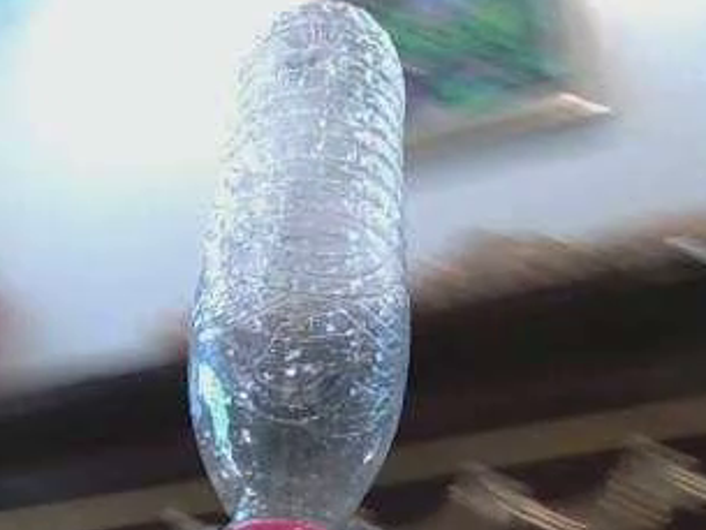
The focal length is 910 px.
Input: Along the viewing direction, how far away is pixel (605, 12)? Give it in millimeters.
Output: Roughly 2770 millimeters.
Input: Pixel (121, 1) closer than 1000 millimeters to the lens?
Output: Nope.
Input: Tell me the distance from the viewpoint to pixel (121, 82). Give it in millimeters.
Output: Roughly 2975 millimeters.
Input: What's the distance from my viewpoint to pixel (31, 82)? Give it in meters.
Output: Roughly 3.030 meters.
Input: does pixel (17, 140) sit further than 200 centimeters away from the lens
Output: Yep.
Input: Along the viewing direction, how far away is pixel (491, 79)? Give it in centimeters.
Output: Roughly 276.8 centimeters.
